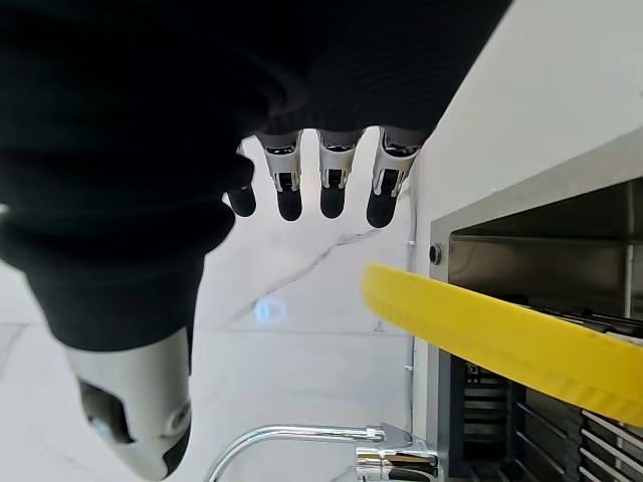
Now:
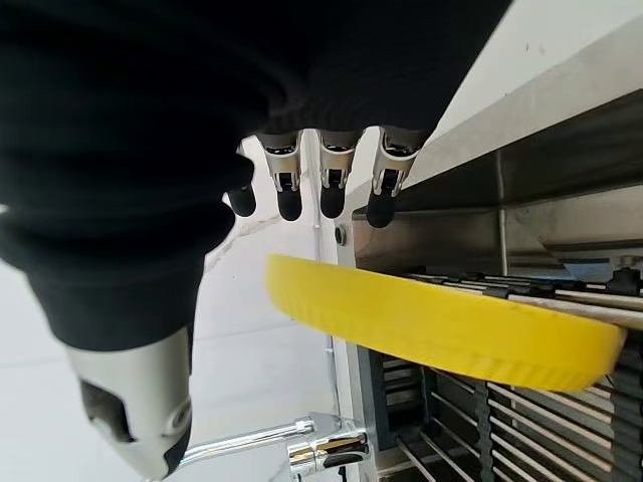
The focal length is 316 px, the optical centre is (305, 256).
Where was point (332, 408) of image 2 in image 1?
[404, 424]
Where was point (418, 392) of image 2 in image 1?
[501, 428]
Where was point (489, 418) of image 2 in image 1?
[579, 468]
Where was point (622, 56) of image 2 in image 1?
out of view
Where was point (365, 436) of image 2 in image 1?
[436, 459]
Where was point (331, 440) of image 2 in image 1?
[399, 453]
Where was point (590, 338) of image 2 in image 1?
out of view
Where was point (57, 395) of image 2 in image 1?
hidden
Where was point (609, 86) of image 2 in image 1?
out of view
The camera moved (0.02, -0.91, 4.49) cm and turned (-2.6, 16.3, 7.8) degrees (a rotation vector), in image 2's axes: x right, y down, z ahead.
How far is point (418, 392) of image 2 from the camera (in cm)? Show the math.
Same point in image 1: (501, 428)
Lens distortion: small
With the camera's turn undone = (501, 428) rotated by (2.6, -16.3, -7.8) degrees = (407, 372)
Shift in y = 372 - 392 = -20 px
Pixels from centre = 372 - 256 = 116 px
Depth = (focal length * move down - pixels from centre * move ahead) / shift = (316 * (-0.91) - 116 * 4.49) / (-20) = (-287.56 - 520.84) / (-20) = -808.4 / (-20) = 40.4 cm
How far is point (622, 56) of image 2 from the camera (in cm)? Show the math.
Same point in image 1: out of view, so can't triangulate
Depth: about 12.7 cm
